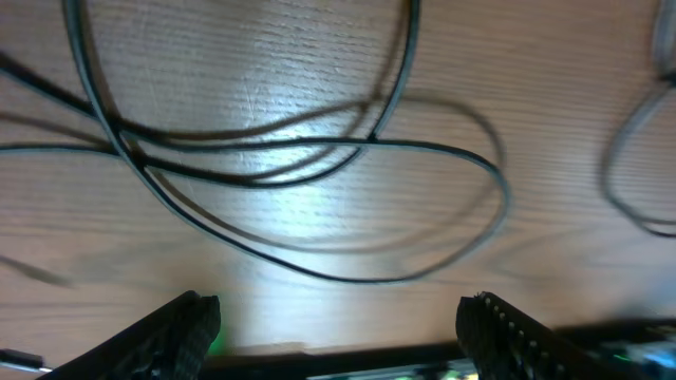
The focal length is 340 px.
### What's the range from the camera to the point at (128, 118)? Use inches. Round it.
6 in.

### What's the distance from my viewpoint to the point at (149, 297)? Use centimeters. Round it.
25 cm.

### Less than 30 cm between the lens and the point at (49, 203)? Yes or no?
Yes.

